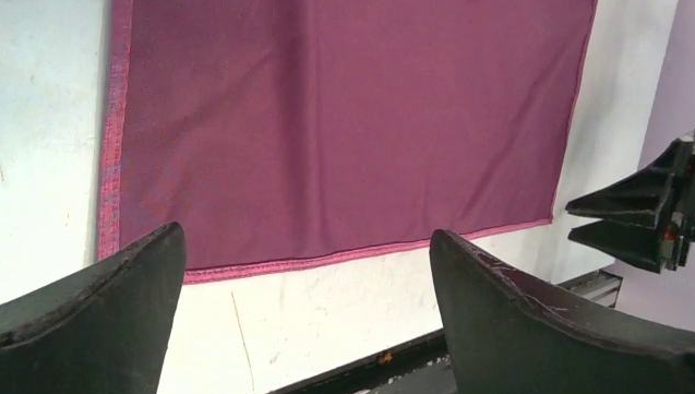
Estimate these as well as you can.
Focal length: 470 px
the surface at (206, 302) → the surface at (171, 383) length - 0.05 m
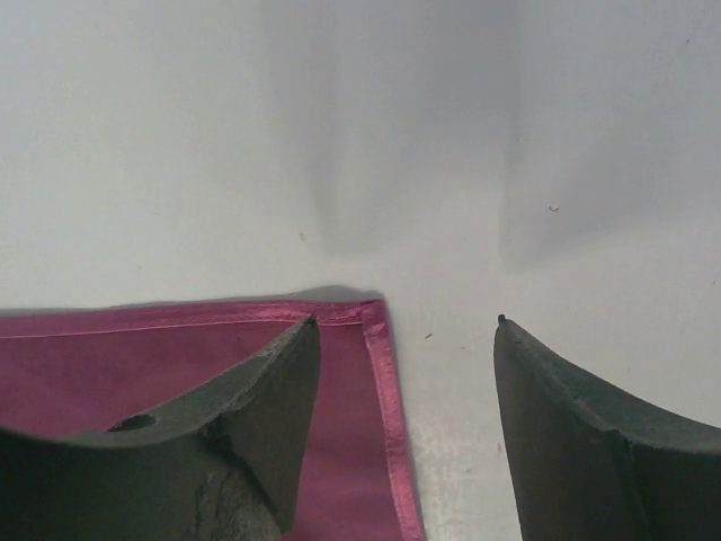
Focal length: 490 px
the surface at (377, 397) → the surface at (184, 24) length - 0.14 m
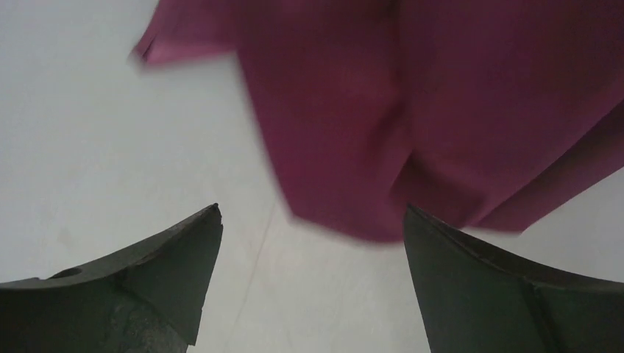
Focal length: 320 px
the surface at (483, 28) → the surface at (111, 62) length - 0.23 m
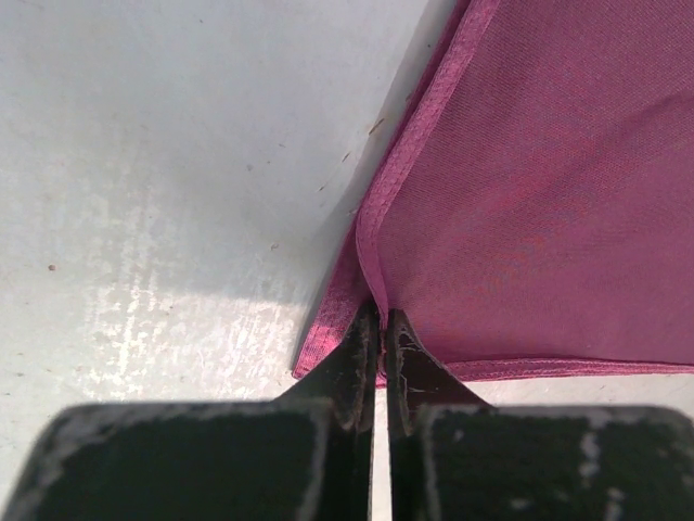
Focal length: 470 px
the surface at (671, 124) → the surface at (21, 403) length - 0.21 m
